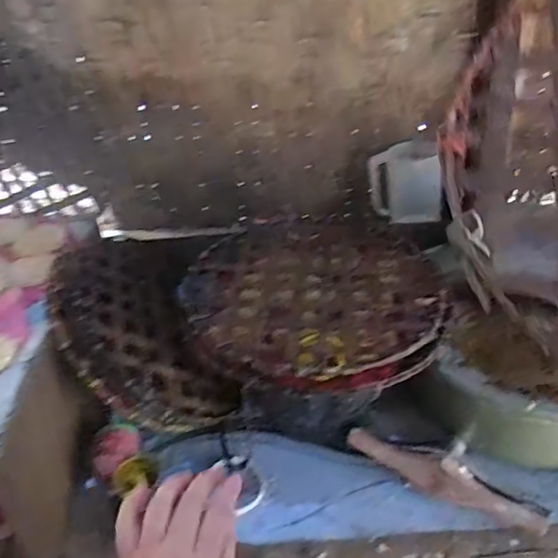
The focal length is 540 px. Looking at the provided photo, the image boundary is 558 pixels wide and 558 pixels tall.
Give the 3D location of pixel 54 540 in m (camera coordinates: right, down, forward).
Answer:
(-0.287, 0.333, 0.689)

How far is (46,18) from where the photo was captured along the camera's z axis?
3.198 feet

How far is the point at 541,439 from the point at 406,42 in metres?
0.72

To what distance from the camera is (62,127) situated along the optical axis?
3.589ft

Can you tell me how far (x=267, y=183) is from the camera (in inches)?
45.76

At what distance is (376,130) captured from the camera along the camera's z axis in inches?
43.27

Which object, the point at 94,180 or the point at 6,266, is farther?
the point at 94,180

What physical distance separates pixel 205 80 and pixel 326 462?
0.74 metres

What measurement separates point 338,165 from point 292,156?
99 millimetres

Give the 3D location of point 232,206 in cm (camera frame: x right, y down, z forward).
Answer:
(-10.3, -16.1, 119.5)

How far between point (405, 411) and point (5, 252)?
72.3 centimetres

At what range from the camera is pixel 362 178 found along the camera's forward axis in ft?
3.75

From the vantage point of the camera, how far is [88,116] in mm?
1083

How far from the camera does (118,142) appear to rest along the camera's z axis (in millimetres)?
1115

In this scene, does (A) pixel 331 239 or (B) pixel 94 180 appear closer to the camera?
(A) pixel 331 239

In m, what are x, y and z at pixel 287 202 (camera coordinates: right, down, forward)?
(0.017, -0.166, 1.177)

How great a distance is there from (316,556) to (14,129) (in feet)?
3.17

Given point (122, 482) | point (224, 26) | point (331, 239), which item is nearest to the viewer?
point (122, 482)

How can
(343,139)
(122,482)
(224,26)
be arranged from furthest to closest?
(343,139), (224,26), (122,482)

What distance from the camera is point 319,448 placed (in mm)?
836

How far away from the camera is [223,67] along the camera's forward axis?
3.408 feet

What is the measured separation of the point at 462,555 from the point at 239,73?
887 mm
